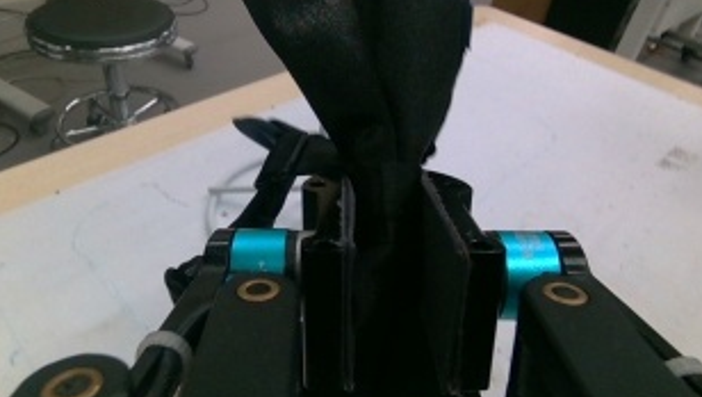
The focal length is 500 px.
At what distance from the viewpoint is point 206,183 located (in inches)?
14.80

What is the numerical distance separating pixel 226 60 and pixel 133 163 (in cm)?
162.0

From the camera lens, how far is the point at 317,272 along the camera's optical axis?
0.254 ft

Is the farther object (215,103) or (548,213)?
(215,103)

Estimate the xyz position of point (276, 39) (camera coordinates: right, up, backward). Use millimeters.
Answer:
(-12, 25, -78)

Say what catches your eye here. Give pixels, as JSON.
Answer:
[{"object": "black bow tie", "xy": [370, 87]}]

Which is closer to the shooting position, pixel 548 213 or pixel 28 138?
pixel 548 213

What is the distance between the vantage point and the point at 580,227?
38.9cm

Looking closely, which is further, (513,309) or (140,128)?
(140,128)

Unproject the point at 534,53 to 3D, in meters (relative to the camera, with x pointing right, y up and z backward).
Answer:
(0.233, 0.185, -0.633)

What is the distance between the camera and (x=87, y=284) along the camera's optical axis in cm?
29.5

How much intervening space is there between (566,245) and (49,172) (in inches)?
16.39

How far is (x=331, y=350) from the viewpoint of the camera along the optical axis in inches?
3.13

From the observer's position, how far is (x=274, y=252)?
8.4 cm

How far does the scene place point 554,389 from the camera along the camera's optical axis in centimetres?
6.2

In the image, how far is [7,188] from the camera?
0.37 metres

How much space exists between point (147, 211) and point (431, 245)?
0.31 m

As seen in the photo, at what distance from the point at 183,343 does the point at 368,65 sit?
5.0 centimetres
